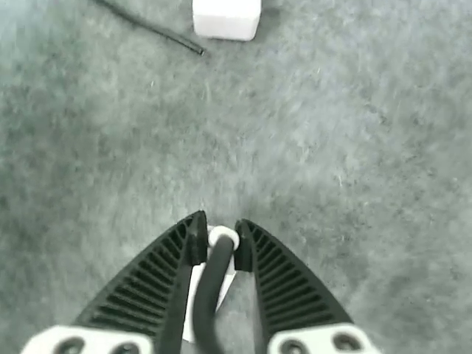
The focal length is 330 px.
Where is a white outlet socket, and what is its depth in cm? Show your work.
Location: (225, 18)
Edge pixels: (193, 20), (259, 20)
Size in pixels = 259 - 193 = 66 px
True size ≈ 2.9 cm
Depth = focal length · true size / size in pixels = 330 · 2.9 / 66 = 14.5 cm
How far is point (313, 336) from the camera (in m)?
0.074
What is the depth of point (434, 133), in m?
0.156
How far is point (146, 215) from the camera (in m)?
0.157
